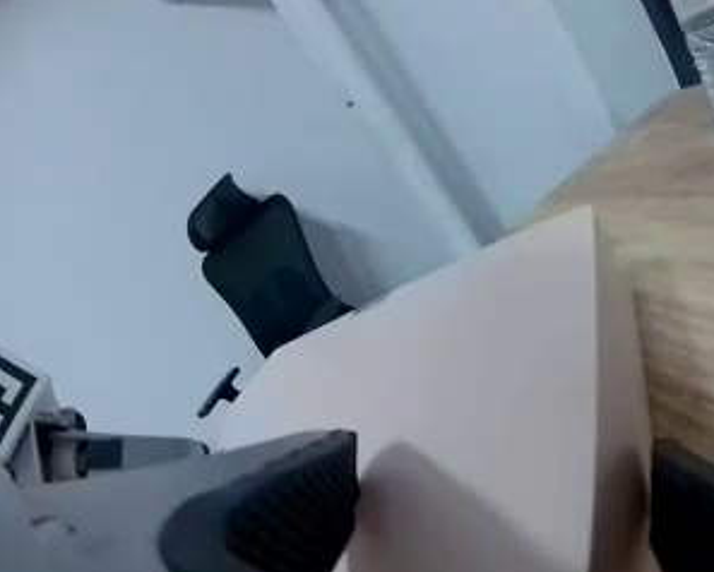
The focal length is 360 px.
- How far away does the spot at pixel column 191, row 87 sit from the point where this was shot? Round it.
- 58 in
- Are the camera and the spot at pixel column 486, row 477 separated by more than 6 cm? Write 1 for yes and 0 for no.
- 1
